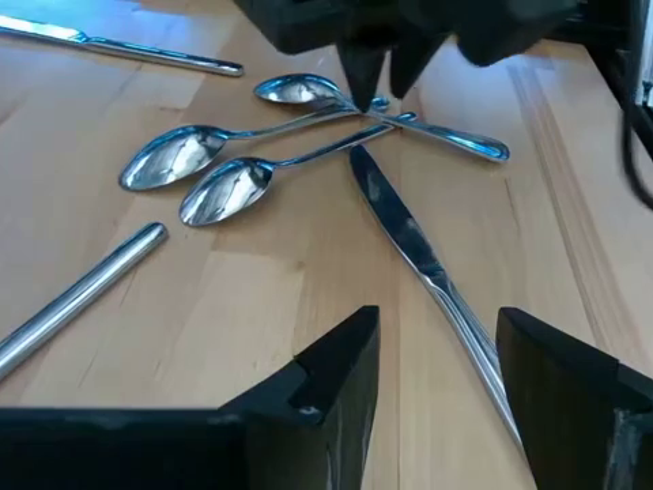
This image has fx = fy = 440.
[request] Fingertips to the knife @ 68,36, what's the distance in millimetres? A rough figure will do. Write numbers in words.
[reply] three hundred sixty-one millimetres
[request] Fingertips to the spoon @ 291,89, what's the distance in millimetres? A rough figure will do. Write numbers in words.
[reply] two hundred forty-five millimetres
